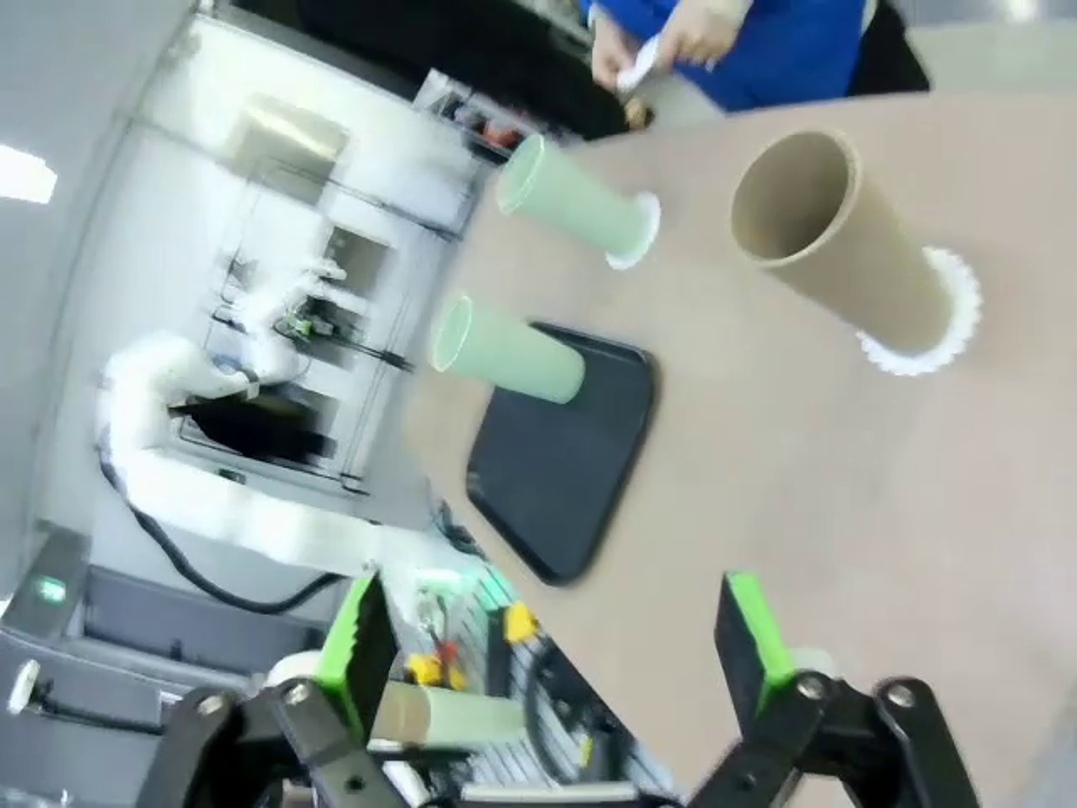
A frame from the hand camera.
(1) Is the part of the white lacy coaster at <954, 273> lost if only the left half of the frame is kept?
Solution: yes
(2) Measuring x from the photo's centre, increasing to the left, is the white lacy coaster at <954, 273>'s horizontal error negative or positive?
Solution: negative
